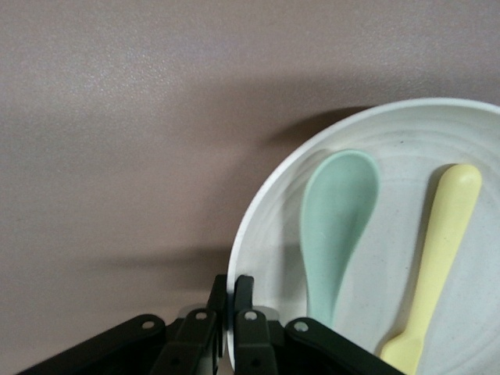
> Estimate the camera's range to the spoon near (341, 193). Roughly is fine.
16 cm
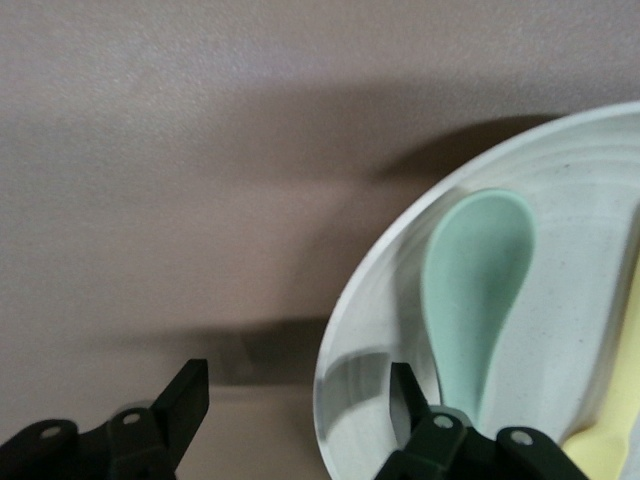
> Estimate the camera's range to the spoon near (478, 252). Roughly is fine.
14 cm
